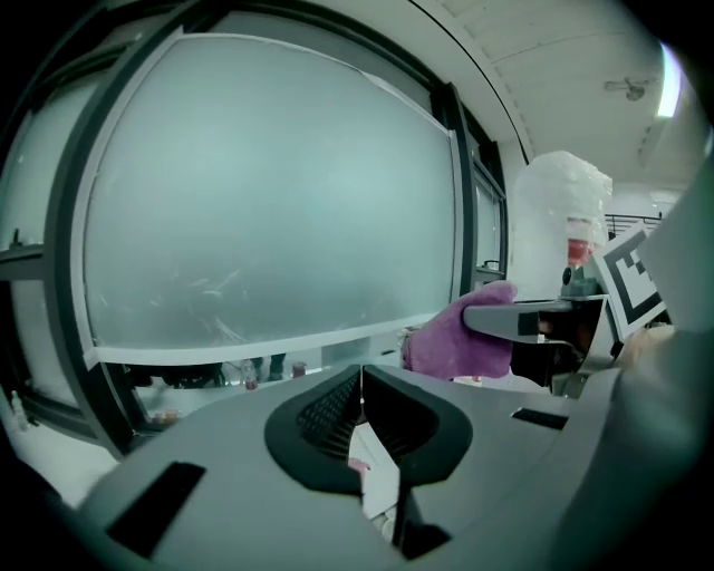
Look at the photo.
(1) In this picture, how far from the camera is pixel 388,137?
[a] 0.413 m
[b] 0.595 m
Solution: [b]
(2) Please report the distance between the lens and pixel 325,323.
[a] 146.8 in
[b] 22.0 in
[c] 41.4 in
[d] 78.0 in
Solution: [b]
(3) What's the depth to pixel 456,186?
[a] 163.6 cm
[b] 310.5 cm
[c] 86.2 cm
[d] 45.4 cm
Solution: [c]
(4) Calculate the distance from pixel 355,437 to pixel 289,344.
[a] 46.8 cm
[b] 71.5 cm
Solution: [a]
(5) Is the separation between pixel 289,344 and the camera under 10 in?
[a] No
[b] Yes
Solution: [a]
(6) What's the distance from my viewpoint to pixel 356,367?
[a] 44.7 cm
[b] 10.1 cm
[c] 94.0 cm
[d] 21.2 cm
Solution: [b]
